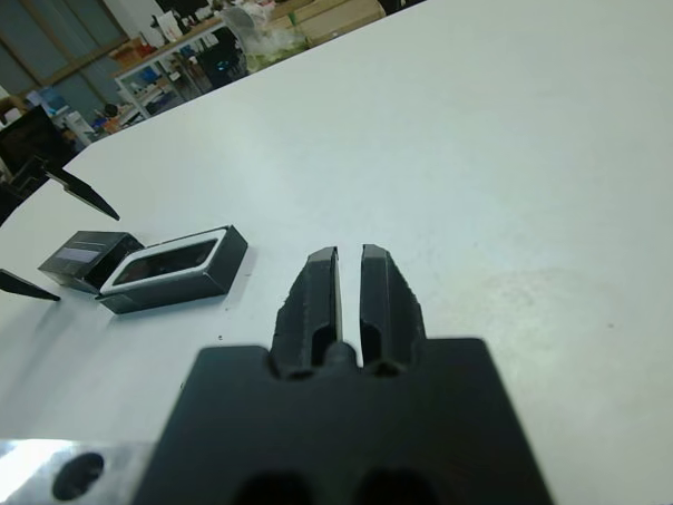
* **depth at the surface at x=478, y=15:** 39 cm
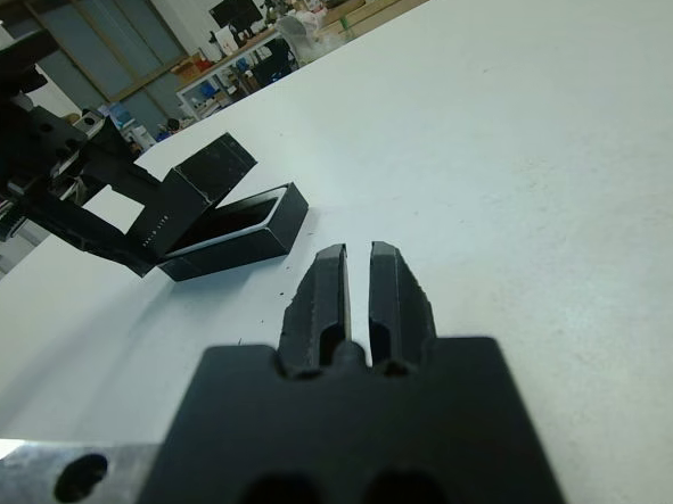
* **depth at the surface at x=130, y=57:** 347 cm
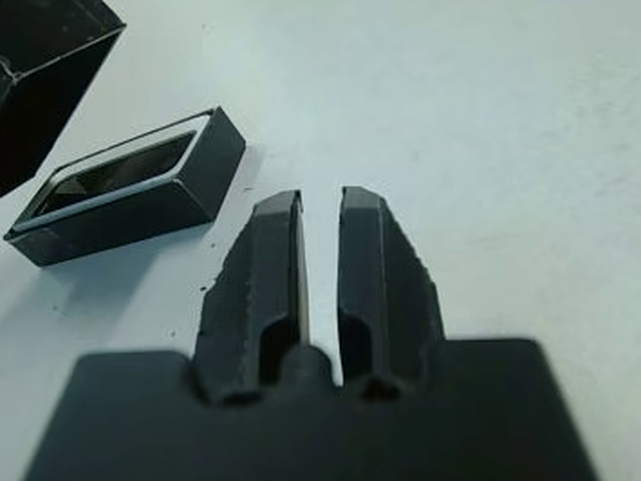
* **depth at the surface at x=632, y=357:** 10 cm
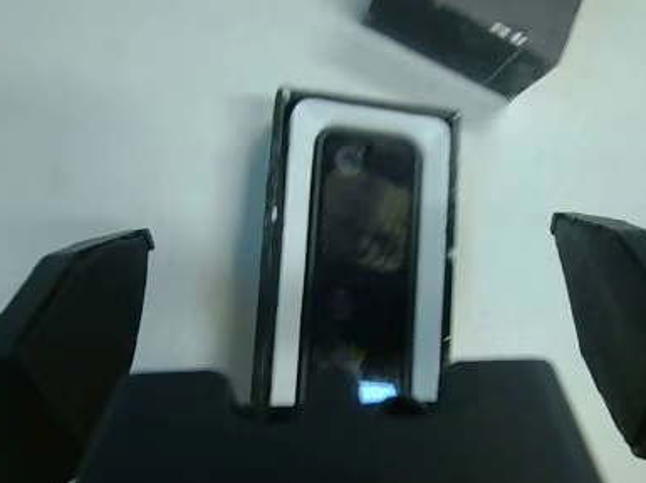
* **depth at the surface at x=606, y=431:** 16 cm
